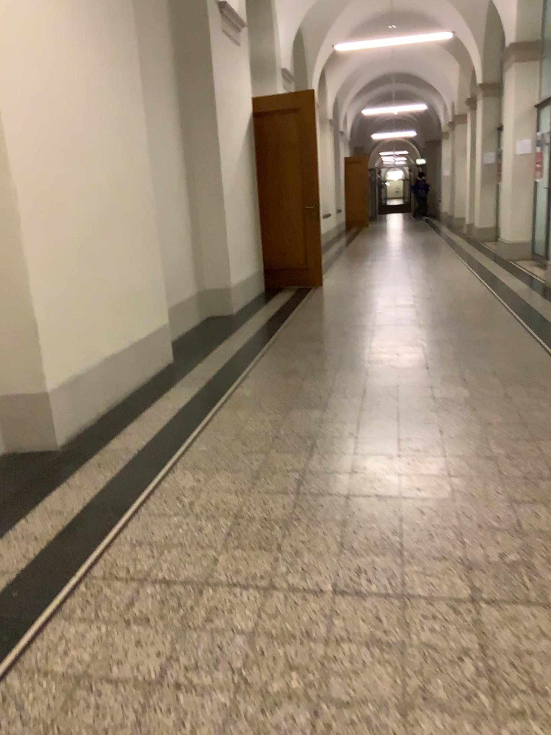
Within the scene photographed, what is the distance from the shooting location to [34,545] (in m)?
2.17

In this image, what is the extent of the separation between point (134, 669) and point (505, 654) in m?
0.94

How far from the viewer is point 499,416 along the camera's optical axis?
10.3ft

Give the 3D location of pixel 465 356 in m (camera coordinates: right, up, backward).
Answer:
(1.31, 0.02, -4.20)

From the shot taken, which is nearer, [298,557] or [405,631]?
[405,631]

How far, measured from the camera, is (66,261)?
3.10 m

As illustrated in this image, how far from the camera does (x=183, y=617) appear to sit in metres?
1.75

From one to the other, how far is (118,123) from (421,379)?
2436mm

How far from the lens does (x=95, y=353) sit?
11.2 ft

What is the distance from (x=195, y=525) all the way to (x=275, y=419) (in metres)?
1.14

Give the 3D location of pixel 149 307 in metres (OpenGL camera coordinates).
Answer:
(-0.86, 0.36, -4.21)

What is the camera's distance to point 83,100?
3.26 meters

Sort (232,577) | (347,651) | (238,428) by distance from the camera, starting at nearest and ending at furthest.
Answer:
(347,651) < (232,577) < (238,428)

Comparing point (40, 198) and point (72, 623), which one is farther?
point (40, 198)

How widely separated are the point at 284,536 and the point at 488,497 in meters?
0.81

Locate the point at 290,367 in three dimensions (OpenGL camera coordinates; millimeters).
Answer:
(108, -56, -4223)

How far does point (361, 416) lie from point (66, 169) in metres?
1.99

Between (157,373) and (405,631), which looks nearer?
(405,631)

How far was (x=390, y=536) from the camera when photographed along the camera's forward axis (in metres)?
2.10

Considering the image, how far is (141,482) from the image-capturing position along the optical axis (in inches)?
104

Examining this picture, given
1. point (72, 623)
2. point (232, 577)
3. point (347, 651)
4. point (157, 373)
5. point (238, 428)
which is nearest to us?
point (347, 651)

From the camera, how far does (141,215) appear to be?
13.3 feet

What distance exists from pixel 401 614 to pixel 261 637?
1.31ft
